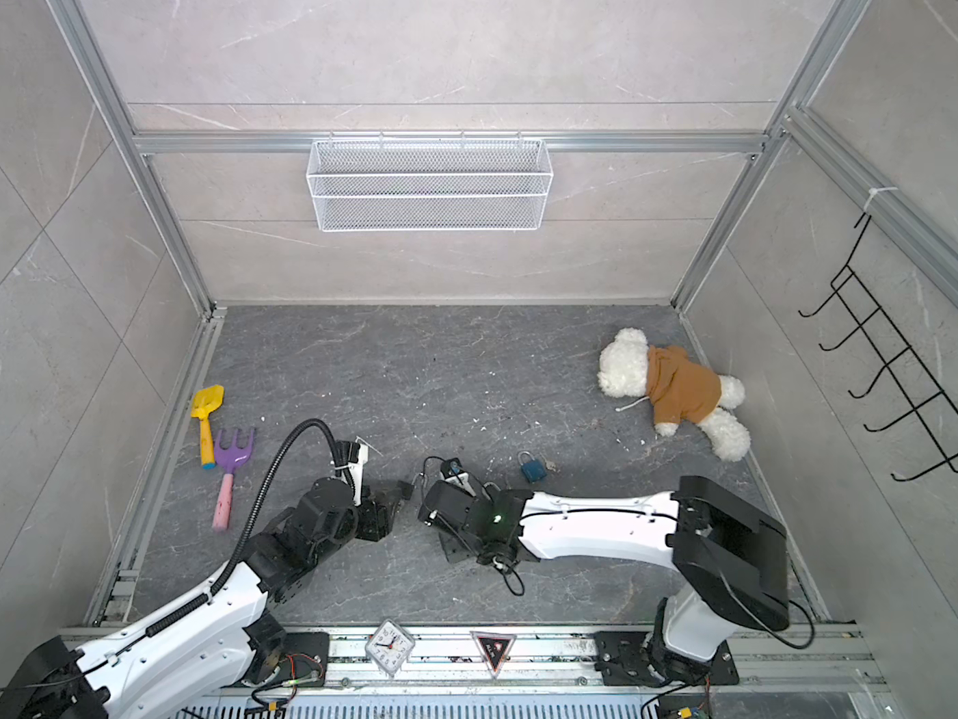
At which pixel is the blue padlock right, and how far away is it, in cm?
(534, 471), 94.4 cm
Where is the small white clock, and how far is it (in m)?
(390, 647), 0.746 m
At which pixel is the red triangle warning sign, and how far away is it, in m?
(494, 647), 0.753 m
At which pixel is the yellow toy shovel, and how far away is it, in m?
(208, 400), 1.033 m
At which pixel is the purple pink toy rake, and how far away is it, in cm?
(236, 455), 95.7 cm
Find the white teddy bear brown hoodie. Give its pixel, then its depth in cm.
(678, 388), 97.8 cm
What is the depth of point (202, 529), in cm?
88.1
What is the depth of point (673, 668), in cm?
64.1
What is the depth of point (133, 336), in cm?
96.9
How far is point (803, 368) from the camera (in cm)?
89.8
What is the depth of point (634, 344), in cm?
103.6
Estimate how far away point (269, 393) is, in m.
1.072
